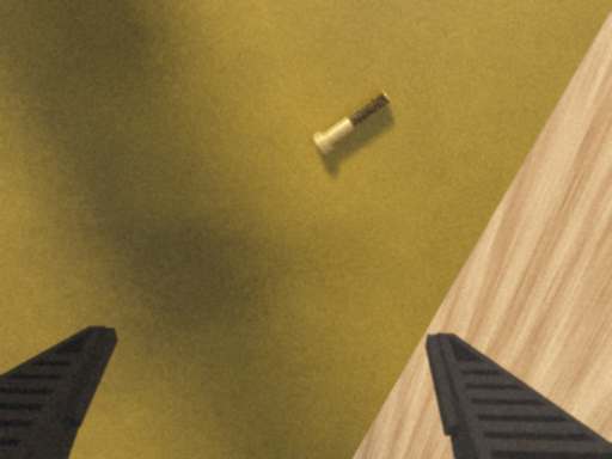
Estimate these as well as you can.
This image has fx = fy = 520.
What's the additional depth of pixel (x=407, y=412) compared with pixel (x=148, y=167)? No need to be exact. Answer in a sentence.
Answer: The gap is 6 cm.
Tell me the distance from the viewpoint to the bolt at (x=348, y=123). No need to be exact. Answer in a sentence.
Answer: The camera is 17 cm from the bolt at (x=348, y=123).
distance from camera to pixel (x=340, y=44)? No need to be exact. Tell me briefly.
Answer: Roughly 16 cm.
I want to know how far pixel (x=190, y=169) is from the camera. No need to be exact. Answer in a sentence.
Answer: The camera is 18 cm from pixel (x=190, y=169).
